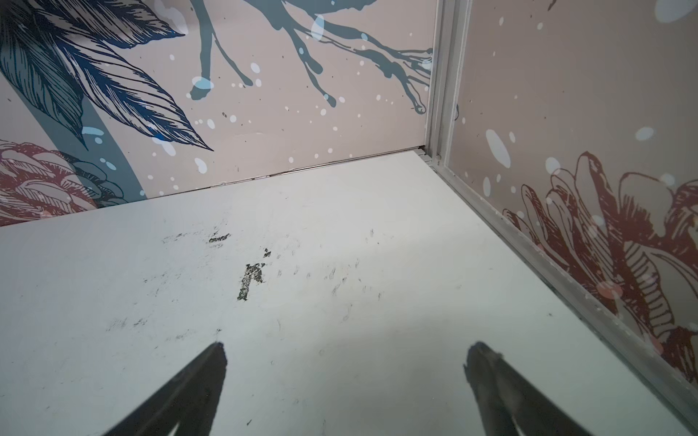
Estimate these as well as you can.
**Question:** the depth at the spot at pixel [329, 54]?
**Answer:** That's 402 millimeters.

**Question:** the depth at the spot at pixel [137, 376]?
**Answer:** That's 199 millimeters.

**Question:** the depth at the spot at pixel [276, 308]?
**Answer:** That's 236 millimeters.

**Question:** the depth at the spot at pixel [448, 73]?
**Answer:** That's 424 millimeters.

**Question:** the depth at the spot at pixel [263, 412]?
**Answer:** That's 173 millimeters.

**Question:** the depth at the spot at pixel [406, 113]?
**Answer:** That's 474 millimeters.

